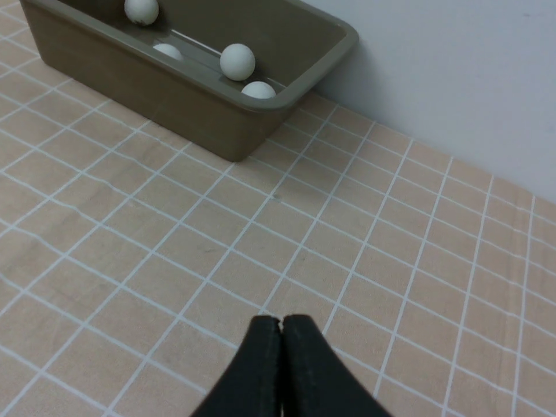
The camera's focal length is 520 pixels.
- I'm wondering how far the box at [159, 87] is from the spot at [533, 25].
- 35.4 centimetres
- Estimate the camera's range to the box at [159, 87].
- 47.1 centimetres
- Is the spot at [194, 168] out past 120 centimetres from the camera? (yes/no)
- no
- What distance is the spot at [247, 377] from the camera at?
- 8.6 centimetres
